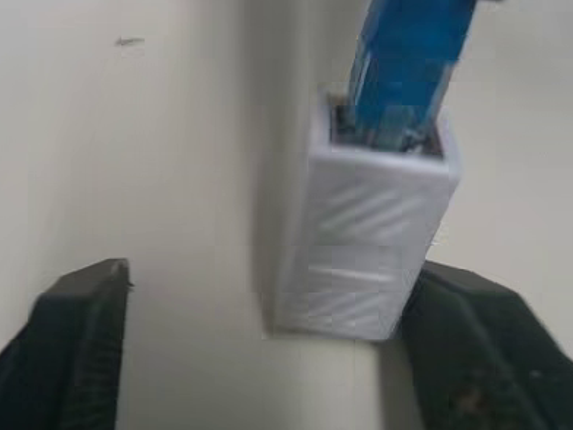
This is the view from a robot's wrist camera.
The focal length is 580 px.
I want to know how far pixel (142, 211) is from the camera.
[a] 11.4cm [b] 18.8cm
[a] 11.4cm
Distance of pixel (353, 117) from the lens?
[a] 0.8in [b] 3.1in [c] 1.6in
[b] 3.1in
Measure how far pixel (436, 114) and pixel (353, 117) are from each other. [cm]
1.1cm
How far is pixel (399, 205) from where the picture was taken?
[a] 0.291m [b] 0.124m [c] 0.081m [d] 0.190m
[c] 0.081m
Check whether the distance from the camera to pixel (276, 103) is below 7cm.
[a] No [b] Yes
[a] No
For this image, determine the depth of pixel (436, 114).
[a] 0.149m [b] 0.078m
[b] 0.078m
